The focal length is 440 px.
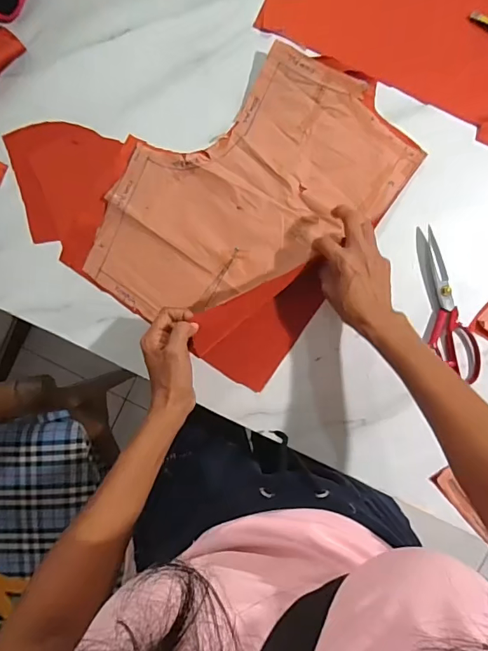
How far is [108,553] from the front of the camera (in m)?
0.40

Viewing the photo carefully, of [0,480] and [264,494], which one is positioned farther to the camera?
[0,480]

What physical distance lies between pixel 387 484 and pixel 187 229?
0.42m

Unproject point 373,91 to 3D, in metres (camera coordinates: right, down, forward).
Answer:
(0.166, -0.300, 0.562)

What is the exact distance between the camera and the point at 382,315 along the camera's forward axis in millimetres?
472

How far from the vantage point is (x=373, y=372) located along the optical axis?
573 mm

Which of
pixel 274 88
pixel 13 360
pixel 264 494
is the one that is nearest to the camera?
pixel 264 494

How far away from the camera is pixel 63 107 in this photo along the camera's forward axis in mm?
569

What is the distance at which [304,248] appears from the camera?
55.9 centimetres

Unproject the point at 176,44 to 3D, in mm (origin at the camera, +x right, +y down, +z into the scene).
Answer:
(-88, -363, 567)

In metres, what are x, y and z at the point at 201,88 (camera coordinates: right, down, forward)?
(-0.056, -0.309, 0.571)

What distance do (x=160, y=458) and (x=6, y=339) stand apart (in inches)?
39.03

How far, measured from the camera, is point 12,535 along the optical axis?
2.828 feet

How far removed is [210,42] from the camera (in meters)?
0.56

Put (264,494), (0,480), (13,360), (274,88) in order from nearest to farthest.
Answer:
(264,494) → (274,88) → (0,480) → (13,360)

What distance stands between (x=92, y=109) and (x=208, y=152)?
0.534ft

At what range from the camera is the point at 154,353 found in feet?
1.55

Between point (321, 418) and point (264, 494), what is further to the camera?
point (321, 418)

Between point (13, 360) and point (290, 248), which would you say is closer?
point (290, 248)

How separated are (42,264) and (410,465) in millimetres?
554

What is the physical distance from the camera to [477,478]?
37.8 centimetres

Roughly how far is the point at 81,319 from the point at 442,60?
0.59 metres

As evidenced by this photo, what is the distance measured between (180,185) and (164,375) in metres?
0.26
